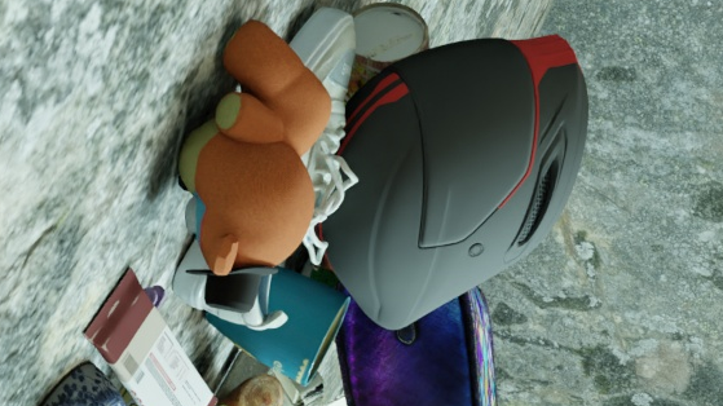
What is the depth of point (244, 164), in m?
0.695
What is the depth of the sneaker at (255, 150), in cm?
87.1
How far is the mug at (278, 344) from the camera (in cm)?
102.0
